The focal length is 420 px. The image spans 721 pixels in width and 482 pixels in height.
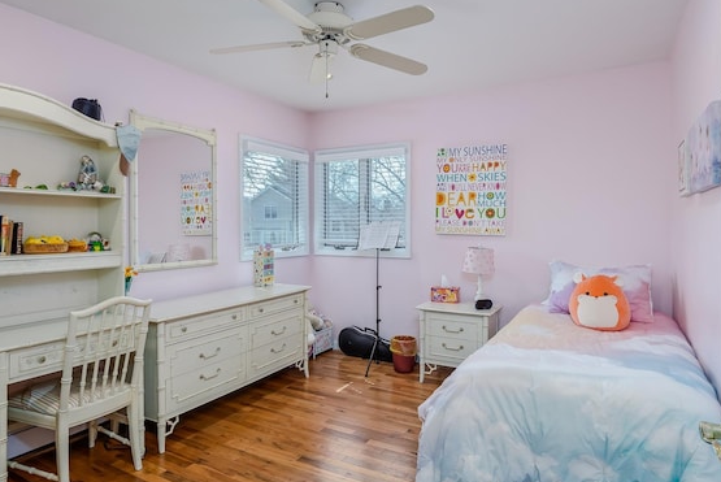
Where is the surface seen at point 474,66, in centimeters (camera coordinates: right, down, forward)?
(87, -132, 315)

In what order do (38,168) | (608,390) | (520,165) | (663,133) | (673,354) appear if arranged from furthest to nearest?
(520,165) > (663,133) > (38,168) > (673,354) > (608,390)

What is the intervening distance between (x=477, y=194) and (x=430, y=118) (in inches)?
33.8

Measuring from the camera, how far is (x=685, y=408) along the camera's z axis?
147cm

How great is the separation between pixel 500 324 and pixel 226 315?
7.40 ft

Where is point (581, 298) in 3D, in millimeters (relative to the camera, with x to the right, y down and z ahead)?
(1384, 355, 2618)

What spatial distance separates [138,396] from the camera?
2.40 m

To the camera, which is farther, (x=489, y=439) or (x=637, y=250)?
(x=637, y=250)

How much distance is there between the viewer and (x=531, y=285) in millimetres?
3526

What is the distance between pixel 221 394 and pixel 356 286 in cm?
184

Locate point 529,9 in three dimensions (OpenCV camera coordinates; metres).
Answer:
(0.93, -1.28, 2.27)

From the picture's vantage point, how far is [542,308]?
311 centimetres

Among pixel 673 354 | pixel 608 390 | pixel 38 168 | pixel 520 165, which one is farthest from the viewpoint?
pixel 520 165

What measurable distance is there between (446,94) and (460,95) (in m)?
0.13

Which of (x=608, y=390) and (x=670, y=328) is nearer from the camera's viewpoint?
(x=608, y=390)

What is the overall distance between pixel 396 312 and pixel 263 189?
177 centimetres

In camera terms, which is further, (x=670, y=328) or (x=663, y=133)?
(x=663, y=133)

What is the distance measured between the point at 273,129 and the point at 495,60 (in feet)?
7.06

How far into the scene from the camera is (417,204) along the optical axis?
4.06m

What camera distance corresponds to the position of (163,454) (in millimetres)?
2527

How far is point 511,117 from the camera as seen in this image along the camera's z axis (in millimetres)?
3577

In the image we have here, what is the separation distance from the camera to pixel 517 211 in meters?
3.59

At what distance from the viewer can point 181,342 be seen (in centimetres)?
267
